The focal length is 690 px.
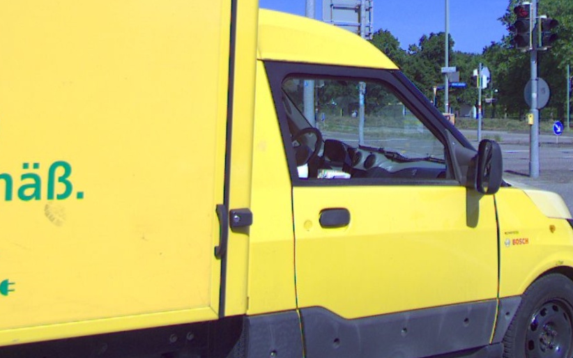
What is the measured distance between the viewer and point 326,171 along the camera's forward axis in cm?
345

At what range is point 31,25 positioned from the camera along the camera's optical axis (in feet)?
6.73

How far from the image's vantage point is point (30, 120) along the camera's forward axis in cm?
207

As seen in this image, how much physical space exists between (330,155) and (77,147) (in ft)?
7.17

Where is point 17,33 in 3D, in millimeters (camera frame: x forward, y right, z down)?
(2024, -828, -425)

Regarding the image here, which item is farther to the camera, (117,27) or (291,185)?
(291,185)

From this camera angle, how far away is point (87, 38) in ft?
7.02

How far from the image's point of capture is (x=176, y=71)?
7.59 feet

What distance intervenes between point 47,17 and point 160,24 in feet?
1.25

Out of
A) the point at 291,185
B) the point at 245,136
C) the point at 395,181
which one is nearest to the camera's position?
the point at 245,136

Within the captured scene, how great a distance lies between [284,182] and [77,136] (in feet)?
7.02

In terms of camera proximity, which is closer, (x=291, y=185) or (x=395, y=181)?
(x=395, y=181)

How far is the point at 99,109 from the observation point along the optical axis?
217 centimetres

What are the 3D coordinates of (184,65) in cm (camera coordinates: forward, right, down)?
(232, -36, -38)

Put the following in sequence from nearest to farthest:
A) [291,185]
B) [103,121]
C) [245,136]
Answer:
[103,121], [245,136], [291,185]

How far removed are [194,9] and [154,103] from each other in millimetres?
345

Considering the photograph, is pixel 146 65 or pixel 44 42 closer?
pixel 44 42

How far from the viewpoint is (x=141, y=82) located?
2252mm

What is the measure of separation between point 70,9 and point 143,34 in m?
0.26

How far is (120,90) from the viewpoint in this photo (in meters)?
2.22

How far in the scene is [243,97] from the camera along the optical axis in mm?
2597

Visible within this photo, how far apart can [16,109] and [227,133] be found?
0.73 m

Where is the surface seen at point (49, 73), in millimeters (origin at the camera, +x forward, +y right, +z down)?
(2095, -748, -316)
